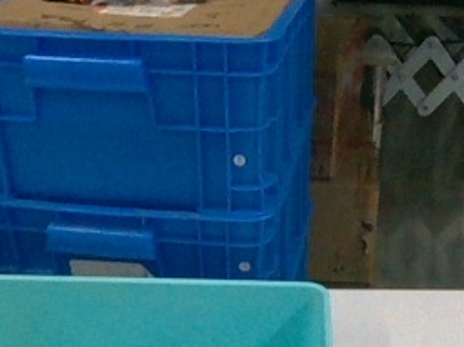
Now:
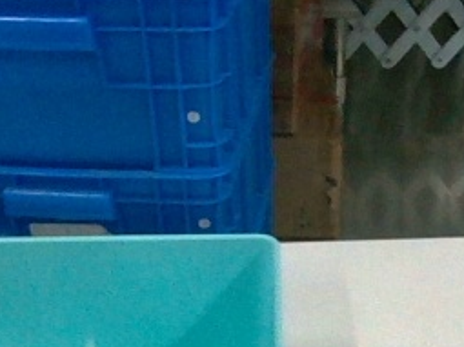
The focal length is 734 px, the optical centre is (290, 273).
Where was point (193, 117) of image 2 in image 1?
[239, 160]
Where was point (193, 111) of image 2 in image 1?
[240, 154]
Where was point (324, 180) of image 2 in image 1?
[360, 225]
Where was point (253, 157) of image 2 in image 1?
[294, 201]
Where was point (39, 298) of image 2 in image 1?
[82, 338]
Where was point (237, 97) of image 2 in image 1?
[282, 141]
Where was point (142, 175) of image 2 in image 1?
[185, 216]
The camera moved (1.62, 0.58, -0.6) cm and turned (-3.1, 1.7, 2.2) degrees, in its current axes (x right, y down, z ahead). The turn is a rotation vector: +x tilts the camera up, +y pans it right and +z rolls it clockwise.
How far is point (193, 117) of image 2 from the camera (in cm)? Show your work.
In image 1: (239, 160)
Lens distortion: small
Without the rotation = (239, 160) rotated by (3.1, -1.7, -2.2) degrees = (211, 121)
Parallax in x = 211 − 193 = 18 px
Pixels from centre = 211 − 290 = -79 px
Depth = (focal length × move right − pixels from centre × move ahead) / parallax = (734 × 1.62 − (-79) × (-0.6)) / 18 = (1189.08 − 47.4) / 18 = 1141.68 / 18 = 63.4 cm
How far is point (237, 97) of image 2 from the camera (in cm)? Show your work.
In image 1: (282, 141)
Lens distortion: small
Without the rotation = (282, 141) rotated by (3.1, -1.7, -2.2) degrees = (254, 100)
Parallax in x = 254 − 237 = 17 px
Pixels from centre = 254 − 290 = -36 px
Depth = (focal length × move right − pixels from centre × move ahead) / parallax = (734 × 1.62 − (-36) × (-0.6)) / 17 = (1189.08 − 21.6) / 17 = 1167.48 / 17 = 68.7 cm
